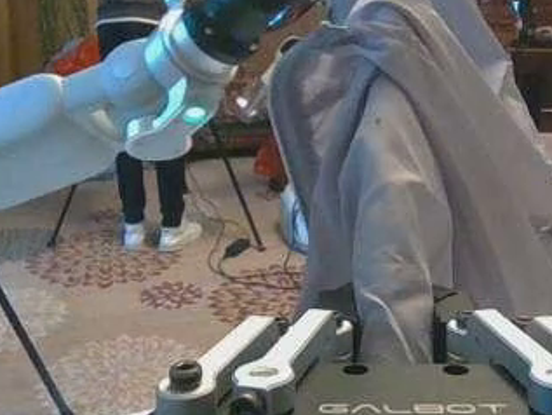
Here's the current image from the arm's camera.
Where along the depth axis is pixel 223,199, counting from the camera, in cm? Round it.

Around 345 centimetres.

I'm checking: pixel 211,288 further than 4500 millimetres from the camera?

No.

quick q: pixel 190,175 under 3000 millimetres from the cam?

No.

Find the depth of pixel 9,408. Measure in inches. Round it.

Around 75 inches.

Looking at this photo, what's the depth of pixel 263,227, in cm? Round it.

Around 309 centimetres.

